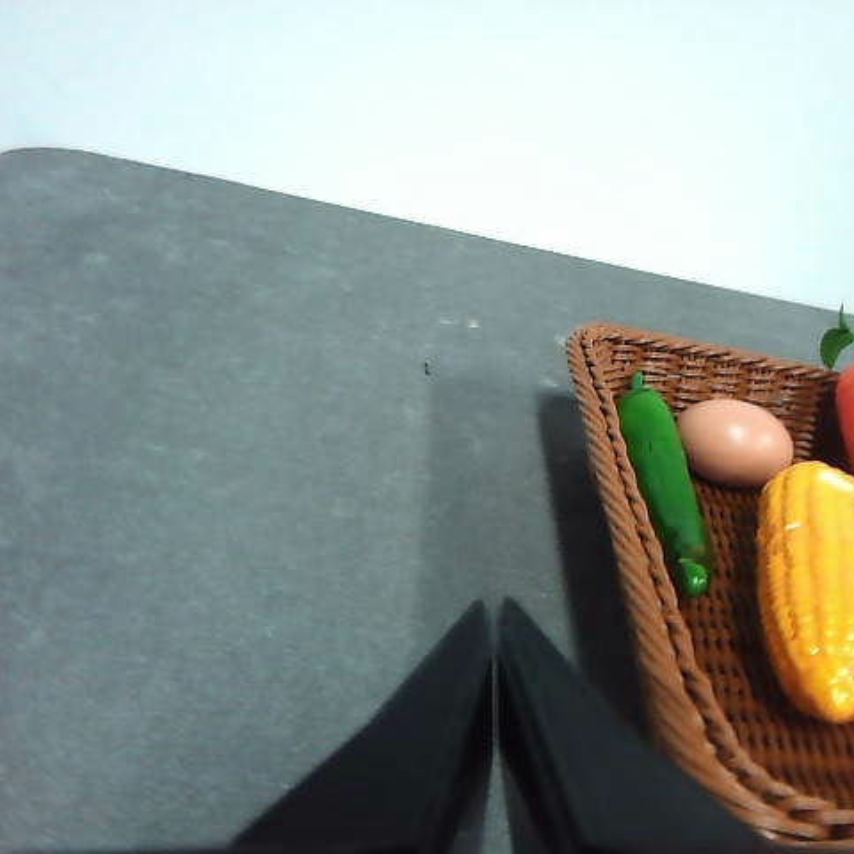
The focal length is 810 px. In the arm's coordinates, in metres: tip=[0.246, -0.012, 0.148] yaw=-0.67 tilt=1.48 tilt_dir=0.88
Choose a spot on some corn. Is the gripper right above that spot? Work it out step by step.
Corn: at (821, 589)
Going straight down, the gripper lands: below the picture
Gap right in the picture ≈ 0.133 m
Gap up in the picture ≈ 0.135 m
Picture right, in the arm's axes = (cos(yaw), sin(yaw)) = (cos(-0.67), sin(-0.67)) = (0.784, -0.621)
Picture up, in the arm's axes = (-sin(yaw), cos(yaw)) = (0.621, 0.784)
Move = gap right * picture right + gap up * picture up = 0.133 * (0.784, -0.621) + 0.135 * (0.621, 0.784) = (0.188, 0.023) m
New position = tip + move = (0.246, -0.012) + (0.188, 0.023) = (0.434, 0.011) m
Length of the move = sqrt(0.188^2 + 0.023^2) = 0.189 m
Lined up (within 0.02 m)? 0.189 >= 0.02, so no
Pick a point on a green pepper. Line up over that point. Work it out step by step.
Green pepper: at (664, 483)
Going straight down, the gripper lands: below the picture
Gap right in the picture ≈ 0.094 m
Gap up in the picture ≈ 0.213 m
Picture right, in the arm's axes = (cos(yaw), sin(yaw)) = (cos(-0.67), sin(-0.67)) = (0.784, -0.621)
Picture up, in the arm's axes = (-sin(yaw), cos(yaw)) = (0.621, 0.784)
Move = gap right * picture right + gap up * picture up = 0.094 * (0.784, -0.621) + 0.213 * (0.621, 0.784) = (0.206, 0.109) m
New position = tip + move = (0.246, -0.012) + (0.206, 0.109) = (0.452, 0.097) m
Length of the move = sqrt(0.206^2 + 0.109^2) = 0.233 m
Lined up before moving (within 0.02 m)? 0.233 >= 0.02, so no
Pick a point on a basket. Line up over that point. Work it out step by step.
Basket: at (648, 600)
Going straight down, the gripper lands: below the picture
Gap right in the picture ≈ 0.061 m
Gap up in the picture ≈ 0.099 m
Picture right, in the arm's axes = (cos(yaw), sin(yaw)) = (cos(-0.67), sin(-0.67)) = (0.784, -0.621)
Picture up, in the arm's axes = (-sin(yaw), cos(yaw)) = (0.621, 0.784)
Move = gap right * picture right + gap up * picture up = 0.061 * (0.784, -0.621) + 0.099 * (0.621, 0.784) = (0.109, 0.040) m
New position = tip + move = (0.246, -0.012) + (0.109, 0.040) = (0.355, 0.028) m
Length of the move = sqrt(0.109^2 + 0.040^2) = 0.116 m
Lined up before moving (within 0.02 m)? 0.116 >= 0.02, so no
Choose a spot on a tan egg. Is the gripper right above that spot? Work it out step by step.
Tan egg: at (735, 443)
Going straight down, the gripper lands: below the picture
Gap right in the picture ≈ 0.137 m
Gap up in the picture ≈ 0.257 m
Picture right, in the arm's axes = (cos(yaw), sin(yaw)) = (cos(-0.67), sin(-0.67)) = (0.784, -0.621)
Picture up, in the arm's axes = (-sin(yaw), cos(yaw)) = (0.621, 0.784)
Move = gap right * picture right + gap up * picture up = 0.137 * (0.784, -0.621) + 0.257 * (0.621, 0.784) = (0.267, 0.116) m
New position = tip + move = (0.246, -0.012) + (0.267, 0.116) = (0.513, 0.104) m
Length of the move = sqrt(0.267^2 + 0.116^2) = 0.291 m
Lined up (within 0.02 m)? 0.291 >= 0.02, so no
